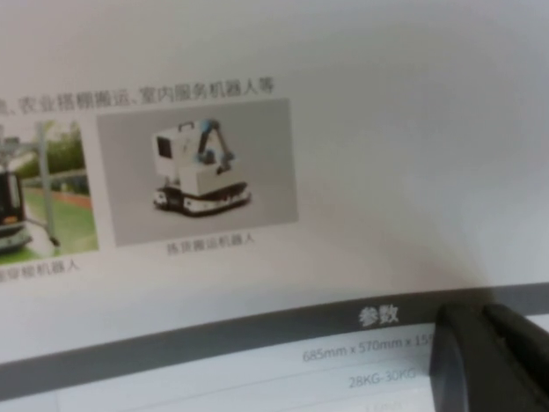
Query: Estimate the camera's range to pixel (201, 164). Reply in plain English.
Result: Its depth is about 3.9 in.
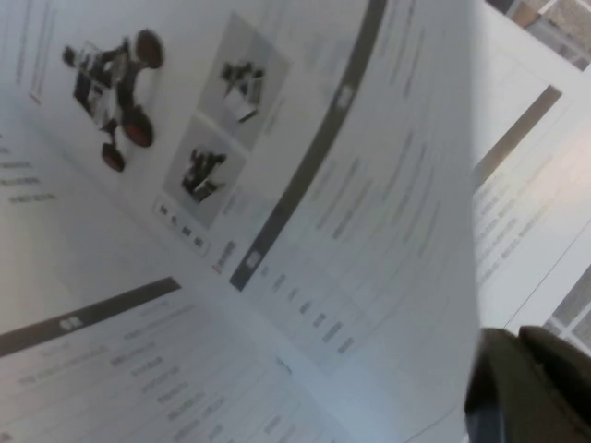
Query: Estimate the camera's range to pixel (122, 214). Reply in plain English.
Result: Its depth is about 11.8 in.
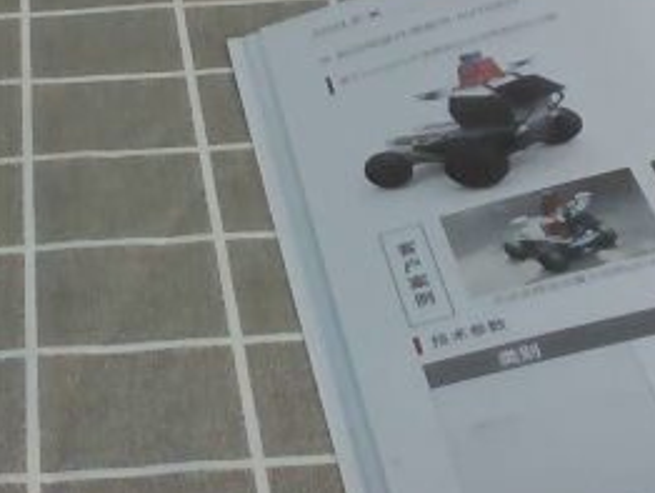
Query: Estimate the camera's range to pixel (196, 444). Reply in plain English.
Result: Its depth is about 13.5 in.
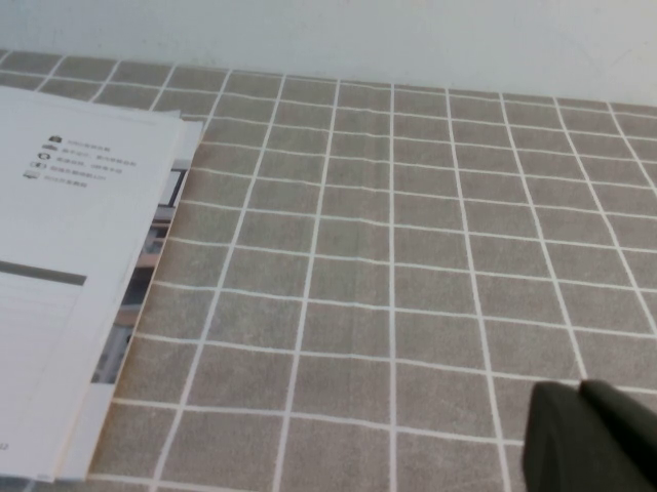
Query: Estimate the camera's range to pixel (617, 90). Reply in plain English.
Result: Its depth is about 22.0 in.
